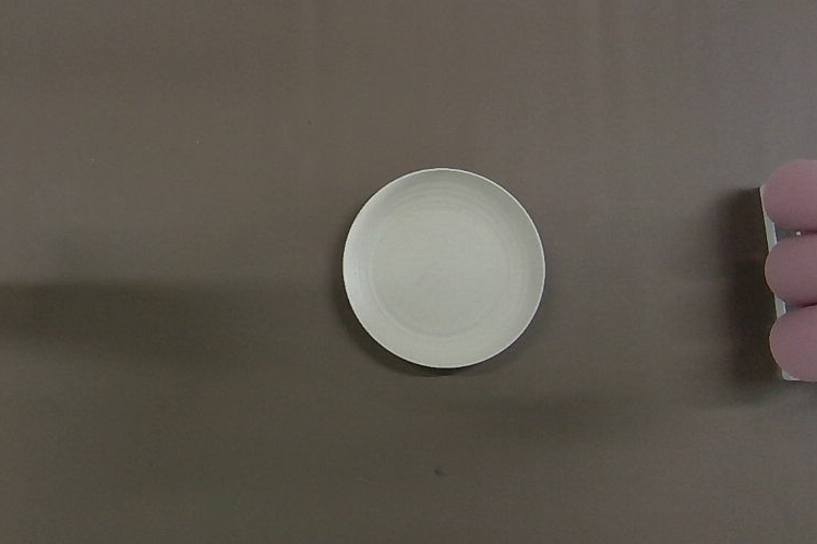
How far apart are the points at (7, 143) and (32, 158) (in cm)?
3.5
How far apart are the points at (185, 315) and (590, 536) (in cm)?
51.2
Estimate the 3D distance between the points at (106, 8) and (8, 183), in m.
0.239
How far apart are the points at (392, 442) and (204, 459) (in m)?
0.212
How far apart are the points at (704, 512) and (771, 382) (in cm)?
16.7
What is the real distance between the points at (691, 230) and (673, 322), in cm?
10.9
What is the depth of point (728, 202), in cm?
87.3
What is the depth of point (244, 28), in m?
0.891
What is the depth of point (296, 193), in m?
0.874
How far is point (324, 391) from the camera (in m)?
0.845
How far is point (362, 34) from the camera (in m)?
0.889
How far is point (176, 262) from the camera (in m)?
0.861
